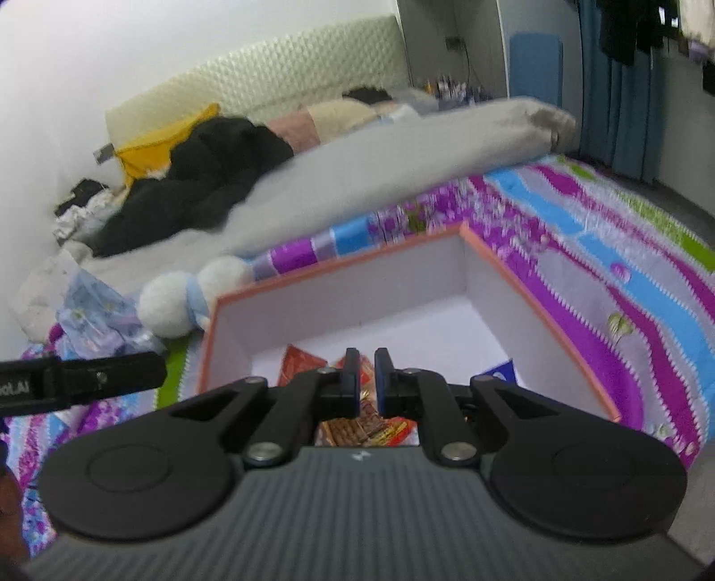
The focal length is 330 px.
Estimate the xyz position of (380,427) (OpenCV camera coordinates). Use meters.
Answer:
(0.017, 0.145, 0.297)

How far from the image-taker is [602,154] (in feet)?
5.81

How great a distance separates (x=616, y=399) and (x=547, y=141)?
79.3 cm

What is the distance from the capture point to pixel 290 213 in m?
0.66

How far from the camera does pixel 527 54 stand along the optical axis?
125.1cm

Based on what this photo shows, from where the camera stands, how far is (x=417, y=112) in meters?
1.08

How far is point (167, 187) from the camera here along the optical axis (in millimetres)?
736

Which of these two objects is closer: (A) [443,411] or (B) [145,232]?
(A) [443,411]

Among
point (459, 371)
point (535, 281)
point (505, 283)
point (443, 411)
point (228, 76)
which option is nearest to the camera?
point (443, 411)

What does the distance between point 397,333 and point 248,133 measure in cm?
68.6

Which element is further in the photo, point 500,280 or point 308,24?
point 308,24

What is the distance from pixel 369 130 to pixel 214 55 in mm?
1288

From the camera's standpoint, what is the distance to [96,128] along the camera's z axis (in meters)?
1.39

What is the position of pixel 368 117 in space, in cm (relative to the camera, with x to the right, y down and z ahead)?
(2.0, -56.5, 108.2)

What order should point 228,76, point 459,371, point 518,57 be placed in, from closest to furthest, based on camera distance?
point 459,371 < point 518,57 < point 228,76

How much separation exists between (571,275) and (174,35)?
6.931ft

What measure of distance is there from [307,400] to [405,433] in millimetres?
235

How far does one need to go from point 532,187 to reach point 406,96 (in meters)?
0.93

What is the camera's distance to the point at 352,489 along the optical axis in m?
0.05

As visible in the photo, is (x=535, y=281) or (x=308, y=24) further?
(x=308, y=24)

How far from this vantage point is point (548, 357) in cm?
26.7

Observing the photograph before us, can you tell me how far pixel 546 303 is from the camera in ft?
1.33

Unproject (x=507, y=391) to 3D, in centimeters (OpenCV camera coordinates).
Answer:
(3.9, 3.1, 7.9)
